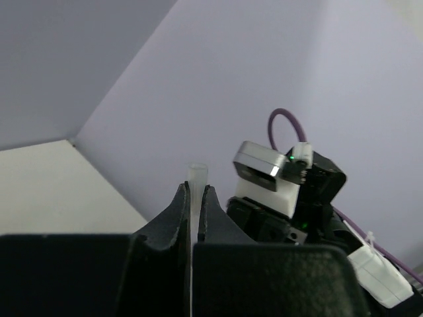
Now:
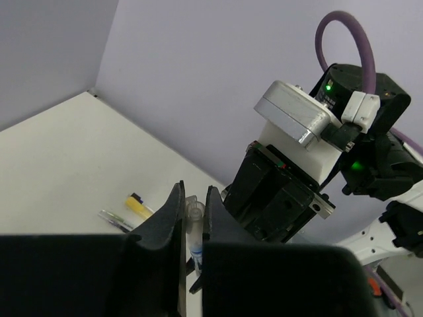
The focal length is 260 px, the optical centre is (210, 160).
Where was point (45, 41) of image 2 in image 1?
[49, 86]
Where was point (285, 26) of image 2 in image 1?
[258, 119]
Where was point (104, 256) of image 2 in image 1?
on the gripper
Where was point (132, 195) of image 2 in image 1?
hidden
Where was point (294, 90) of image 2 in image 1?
moved
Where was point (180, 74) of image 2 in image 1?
[161, 142]
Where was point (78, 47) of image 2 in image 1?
[74, 99]
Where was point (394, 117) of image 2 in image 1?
moved
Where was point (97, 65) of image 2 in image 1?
[84, 118]
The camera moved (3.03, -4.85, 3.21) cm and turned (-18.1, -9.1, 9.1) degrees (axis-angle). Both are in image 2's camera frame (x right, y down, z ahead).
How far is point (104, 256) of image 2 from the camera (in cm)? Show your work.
In image 1: it moves with the camera, so can't triangulate
Depth ≈ 3.3 cm
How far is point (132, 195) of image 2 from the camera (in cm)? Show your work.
In image 1: hidden, so can't triangulate
Depth ≈ 62.0 cm
